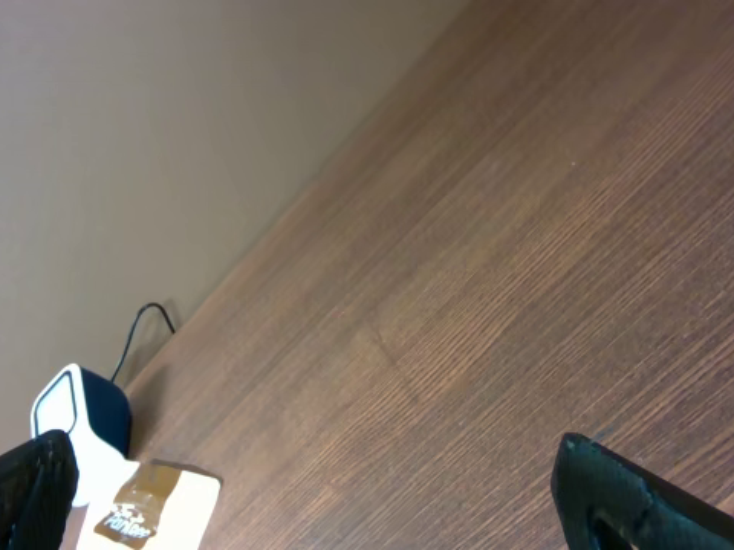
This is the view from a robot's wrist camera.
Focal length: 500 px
Operator: what depth is the point at (373, 26) at
Options: 18.3 cm | 32.5 cm | 58.0 cm
Robot: 58.0 cm
Operator: Which sits in front relative to the camera, the point at (682, 106) or the point at (2, 326)?
Options: the point at (2, 326) | the point at (682, 106)
Robot: the point at (682, 106)
Operator: I want to know how far the point at (329, 58) is from the camera.
Options: 420.6 cm | 57.4 cm | 216.5 cm | 111.5 cm
Robot: 57.4 cm
Operator: Estimate the distance between the camera and the point at (190, 451).
Options: 42.3 cm | 24.3 cm
Robot: 42.3 cm
